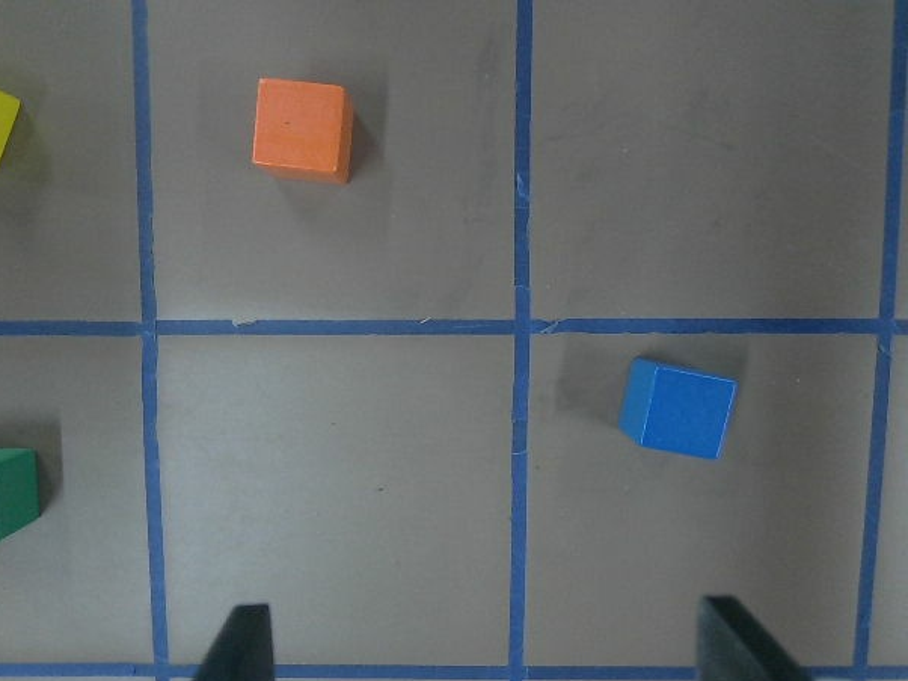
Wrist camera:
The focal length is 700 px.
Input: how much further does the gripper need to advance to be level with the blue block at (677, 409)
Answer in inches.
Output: Still 10.1 inches.
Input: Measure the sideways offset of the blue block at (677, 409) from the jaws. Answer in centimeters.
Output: It comes to 13.5 centimeters right.
